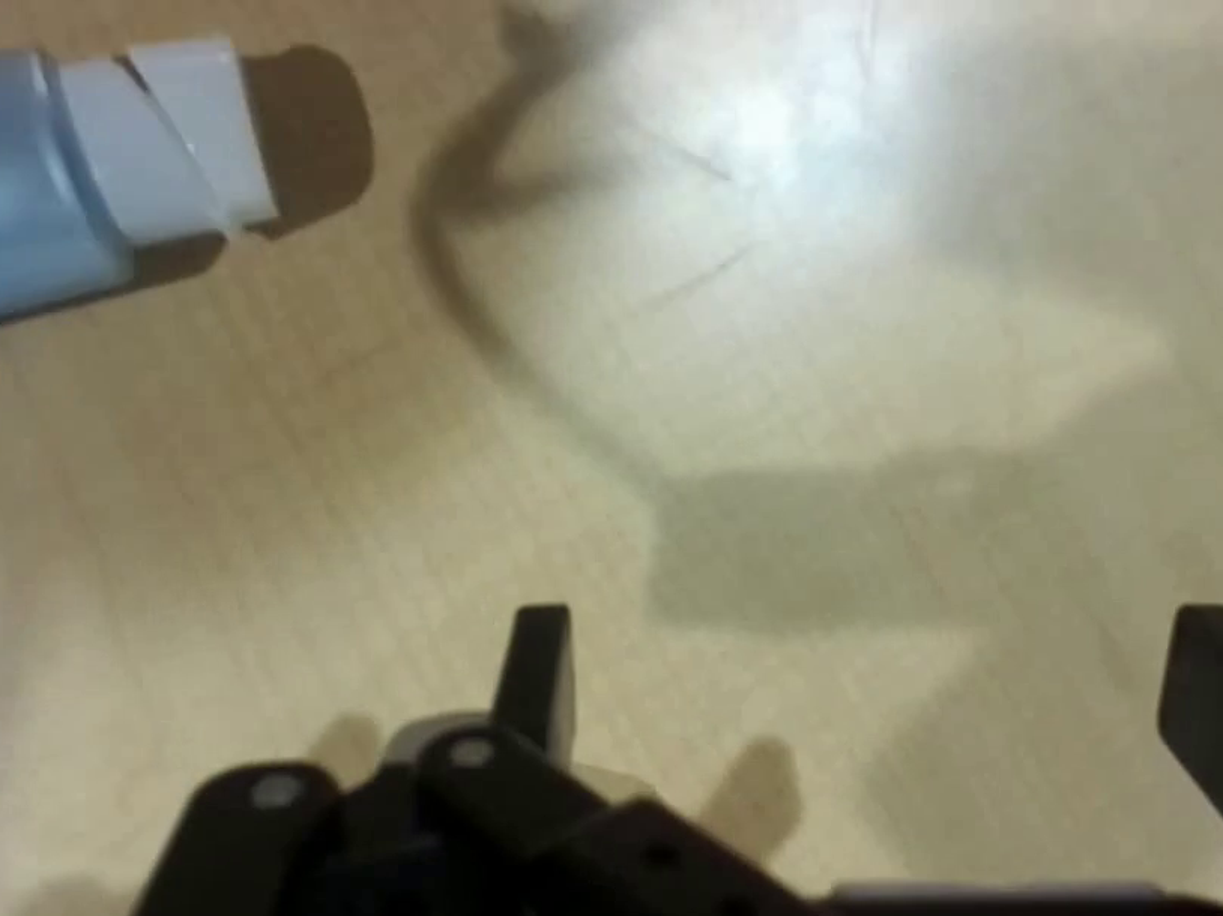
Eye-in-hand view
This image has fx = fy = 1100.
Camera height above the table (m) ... 0.23
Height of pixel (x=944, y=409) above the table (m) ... 0.00
